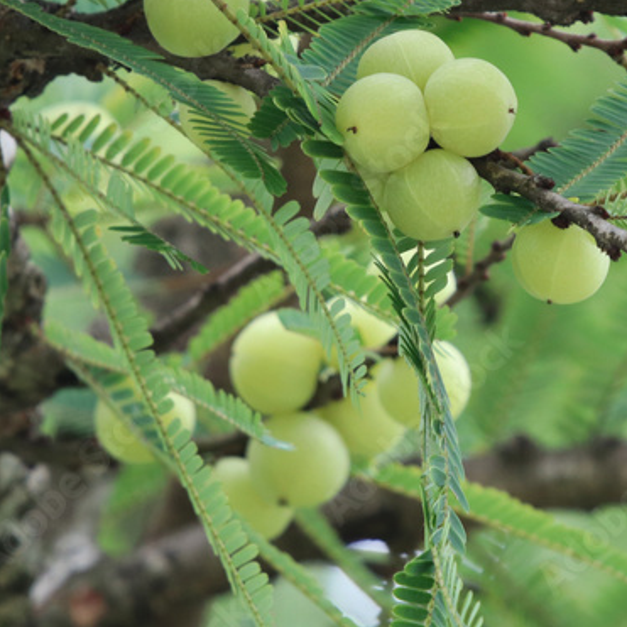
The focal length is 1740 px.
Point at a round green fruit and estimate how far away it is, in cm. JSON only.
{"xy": [558, 262], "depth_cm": 37.8}
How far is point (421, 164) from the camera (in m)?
0.367
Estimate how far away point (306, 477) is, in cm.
52.0
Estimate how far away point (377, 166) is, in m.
0.363
